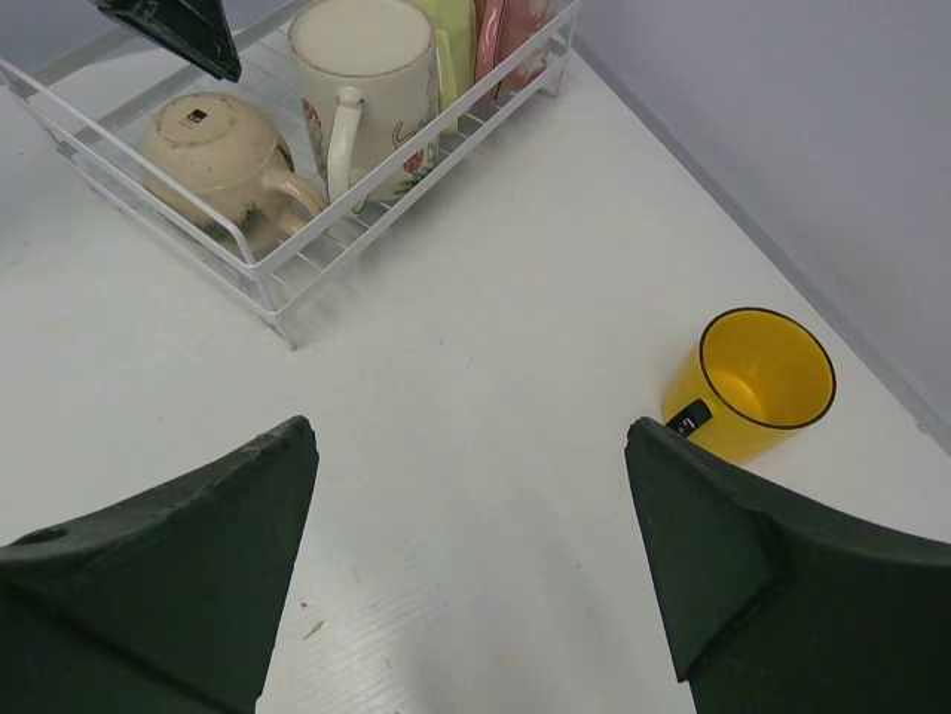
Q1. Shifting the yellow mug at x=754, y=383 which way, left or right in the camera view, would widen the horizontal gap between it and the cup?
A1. right

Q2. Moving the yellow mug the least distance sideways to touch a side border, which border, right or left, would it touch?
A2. right

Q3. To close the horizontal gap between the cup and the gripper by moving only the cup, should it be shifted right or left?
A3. right

